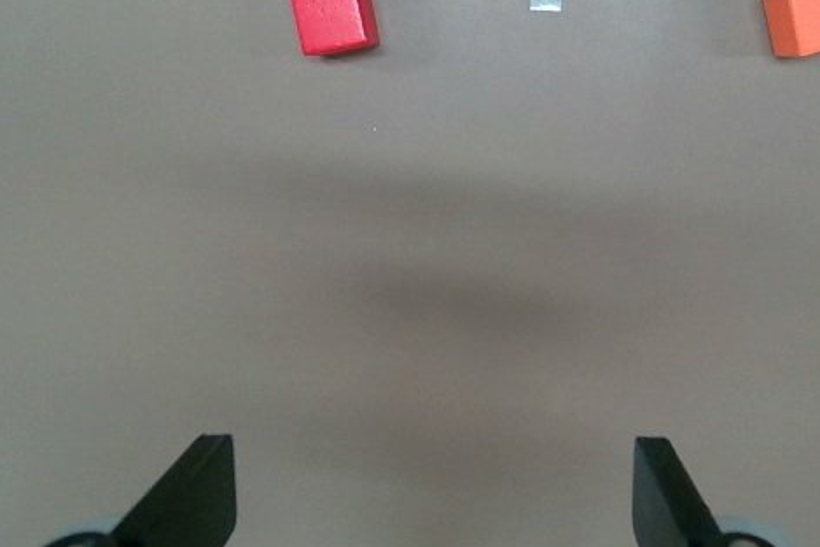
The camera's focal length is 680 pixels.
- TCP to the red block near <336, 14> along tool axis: 34.0 cm
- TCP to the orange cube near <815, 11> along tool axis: 33.1 cm
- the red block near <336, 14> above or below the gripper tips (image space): above
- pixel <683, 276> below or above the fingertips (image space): above
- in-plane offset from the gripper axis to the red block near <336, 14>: left 9.3 cm and up 16.4 cm
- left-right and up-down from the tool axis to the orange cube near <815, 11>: right 24.9 cm and up 16.6 cm
